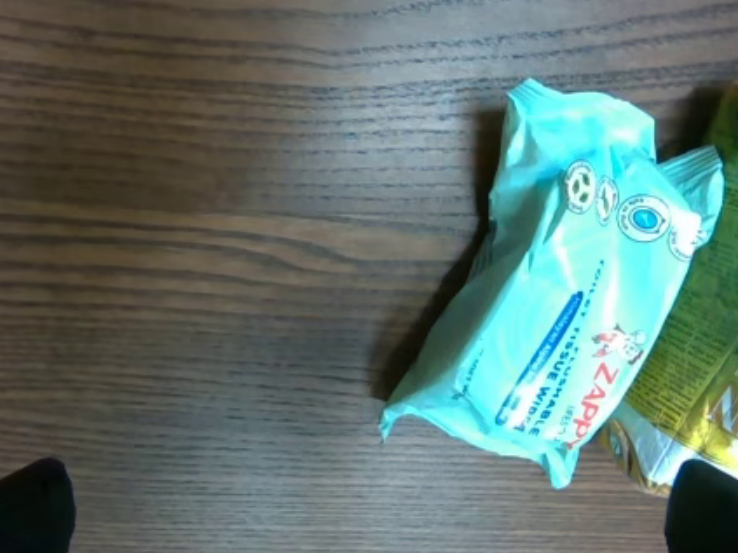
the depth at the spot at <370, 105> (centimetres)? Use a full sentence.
Looking through the camera, the spot at <370, 105> is about 17.9 cm away.
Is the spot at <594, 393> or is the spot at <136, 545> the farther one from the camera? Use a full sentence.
For the spot at <594, 393> versus the spot at <136, 545>, the deeper object is the spot at <136, 545>.
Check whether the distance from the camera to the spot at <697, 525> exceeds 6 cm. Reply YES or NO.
YES.
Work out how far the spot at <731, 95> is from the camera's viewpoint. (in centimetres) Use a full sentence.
From the lens, the spot at <731, 95> is about 17.6 cm away.
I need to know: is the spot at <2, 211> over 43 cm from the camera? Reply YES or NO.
NO.
